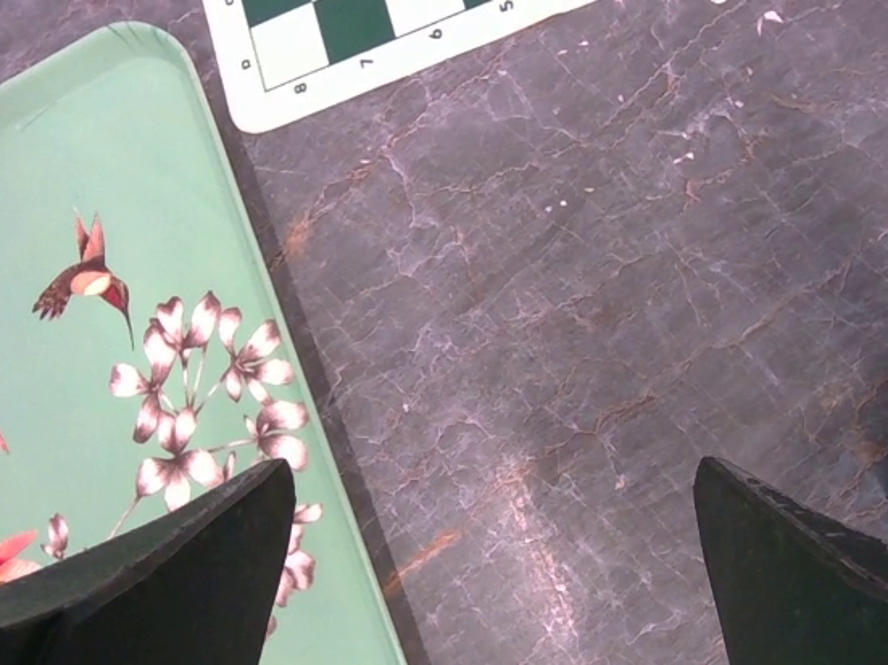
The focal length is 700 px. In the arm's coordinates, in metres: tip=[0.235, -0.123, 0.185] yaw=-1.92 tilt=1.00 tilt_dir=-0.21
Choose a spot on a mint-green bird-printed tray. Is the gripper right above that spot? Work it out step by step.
Mint-green bird-printed tray: pixel (18, 194)
Going straight down, the gripper lands at: (574, 468)
Offset right in the image: about -0.302 m
Offset up in the image: about 0.151 m
Image right, in the arm's axes = (cos(yaw), sin(yaw)) = (cos(-1.92), sin(-1.92)) = (-0.342, -0.940)
Image up, in the arm's axes = (-sin(yaw), cos(yaw)) = (0.940, -0.342)
Move = offset right * image right + offset up * image up = -0.302 * (-0.342, -0.940) + 0.151 * (0.940, -0.342) = (0.245, 0.232) m
Target = tip + move = (0.235, -0.123) + (0.245, 0.232) = (0.480, 0.109) m
Distance to move = sqrt(0.245^2 + 0.232^2) = 0.337 m
Lined up (within 0.02 m)? 0.337 >= 0.02, so no
